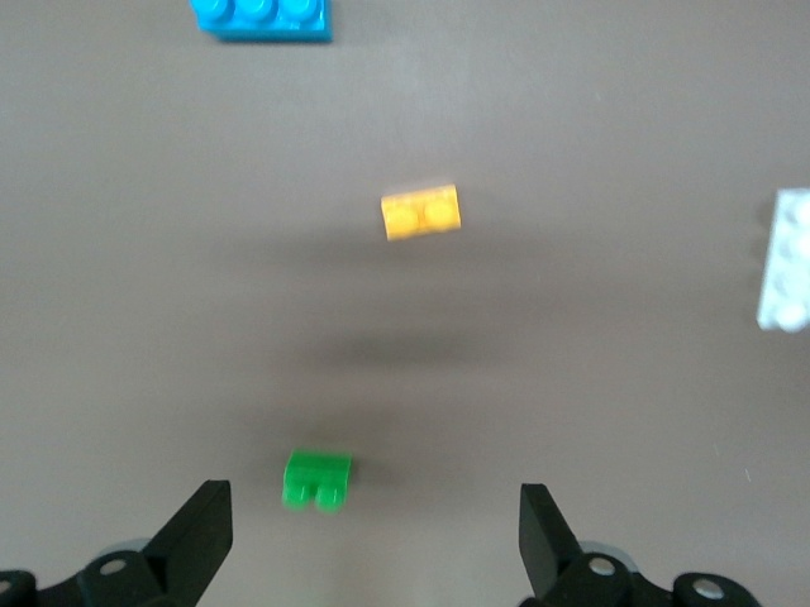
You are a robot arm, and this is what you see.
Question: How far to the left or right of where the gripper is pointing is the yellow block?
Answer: Right 24 millimetres

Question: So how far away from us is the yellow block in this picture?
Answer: Around 422 millimetres

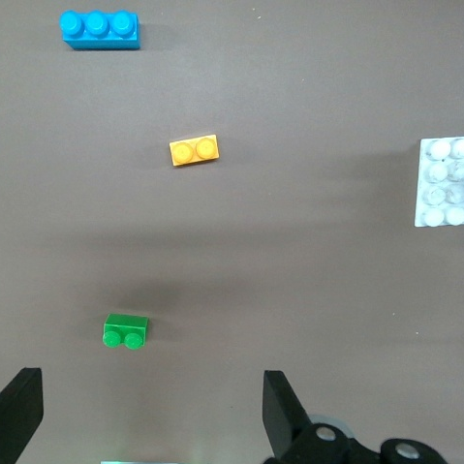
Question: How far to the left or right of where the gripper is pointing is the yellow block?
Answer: Right 39 millimetres

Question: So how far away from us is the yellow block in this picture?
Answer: Around 505 millimetres

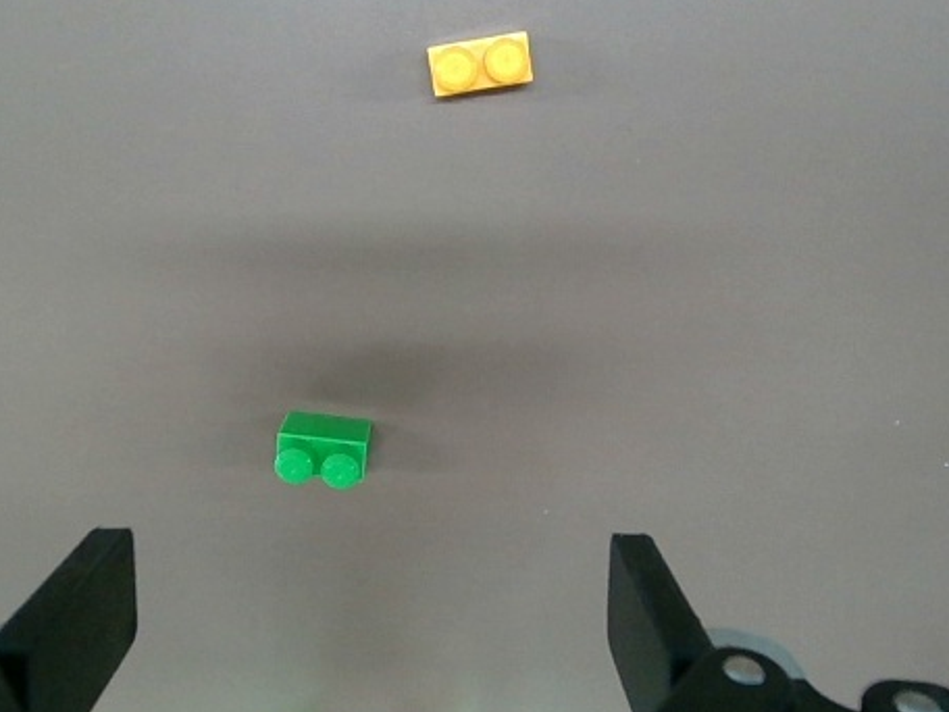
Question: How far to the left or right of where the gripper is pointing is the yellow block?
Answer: Right 53 millimetres

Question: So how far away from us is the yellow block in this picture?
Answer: Around 506 millimetres

